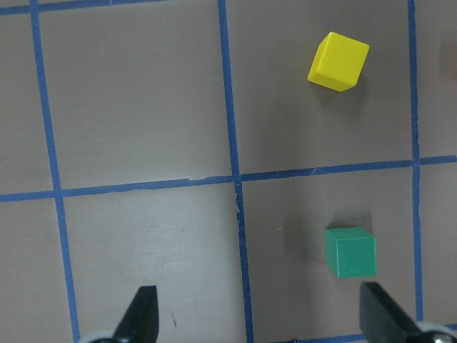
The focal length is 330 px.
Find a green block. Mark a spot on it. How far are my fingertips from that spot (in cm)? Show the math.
Where the fingertips would meet: at (256, 291), depth ≈ 16.0 cm
Green block: at (350, 246), depth ≈ 40.2 cm
Forward = object depth − fingertip depth = 40.2 − 16.0 = 24.2 cm
Right of the fingertips ≈ 13.3 cm
Down from the fingertips ≈ 3.2 cm
Straight-line distance = √(forward² + right² + down²) = √(24.2² + 13.3² + 3.2²) = 27.8 cm
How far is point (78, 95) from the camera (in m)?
0.430
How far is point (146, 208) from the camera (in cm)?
44.5
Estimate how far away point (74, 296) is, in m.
0.454
